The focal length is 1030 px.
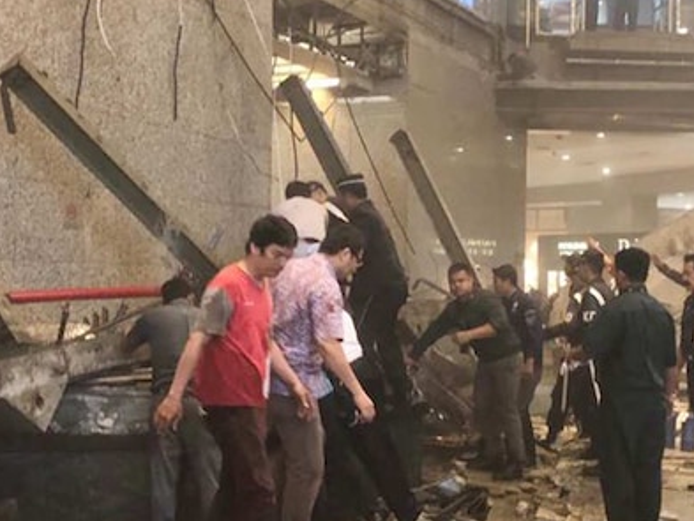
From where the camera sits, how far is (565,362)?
994 cm

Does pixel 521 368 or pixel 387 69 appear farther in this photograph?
pixel 387 69

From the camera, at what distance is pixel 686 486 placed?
27.2ft

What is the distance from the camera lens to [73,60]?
728cm

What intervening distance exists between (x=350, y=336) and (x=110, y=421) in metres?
1.51

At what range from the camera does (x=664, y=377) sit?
612 centimetres

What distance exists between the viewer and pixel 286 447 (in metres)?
5.34

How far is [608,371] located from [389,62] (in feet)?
22.6

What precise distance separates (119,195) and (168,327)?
109cm

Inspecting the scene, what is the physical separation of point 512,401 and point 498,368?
0.38m

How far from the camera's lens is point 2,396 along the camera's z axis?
5265 millimetres

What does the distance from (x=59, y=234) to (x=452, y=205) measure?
23.1 feet

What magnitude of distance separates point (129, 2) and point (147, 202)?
1890 millimetres

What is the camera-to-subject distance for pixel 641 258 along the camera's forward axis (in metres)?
6.26

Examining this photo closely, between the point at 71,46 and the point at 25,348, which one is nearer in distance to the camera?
the point at 25,348

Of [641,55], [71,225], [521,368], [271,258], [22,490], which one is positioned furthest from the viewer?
[641,55]

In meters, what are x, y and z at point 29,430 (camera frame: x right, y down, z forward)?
(-1.80, 0.97, 5.94)

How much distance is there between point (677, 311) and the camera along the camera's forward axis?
13.9 metres

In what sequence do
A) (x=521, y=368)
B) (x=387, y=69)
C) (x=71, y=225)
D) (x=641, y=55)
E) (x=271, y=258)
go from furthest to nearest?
(x=641, y=55), (x=387, y=69), (x=521, y=368), (x=71, y=225), (x=271, y=258)

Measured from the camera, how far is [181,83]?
8.17 meters

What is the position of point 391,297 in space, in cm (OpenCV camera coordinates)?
(30, 25, 676)

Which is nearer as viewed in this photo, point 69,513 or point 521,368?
point 69,513

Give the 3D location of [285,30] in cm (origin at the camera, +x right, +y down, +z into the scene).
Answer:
(-62, -235, 1064)
